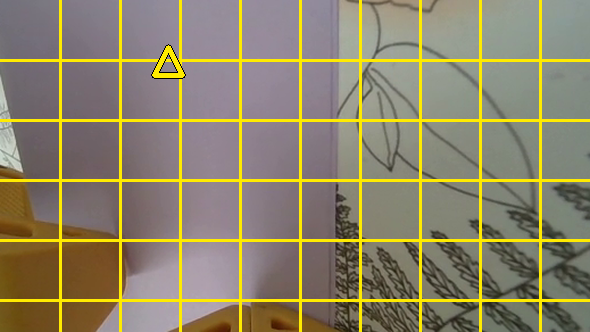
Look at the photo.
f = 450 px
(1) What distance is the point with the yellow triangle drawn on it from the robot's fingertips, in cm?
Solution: 5.6
